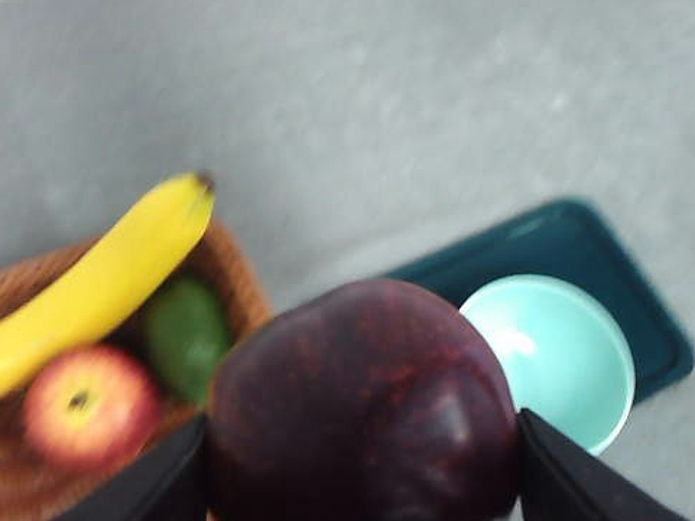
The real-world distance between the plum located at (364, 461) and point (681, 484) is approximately 17.1 inches.
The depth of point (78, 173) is 19.6 inches.
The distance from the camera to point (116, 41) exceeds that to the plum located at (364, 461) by 18.0 inches.
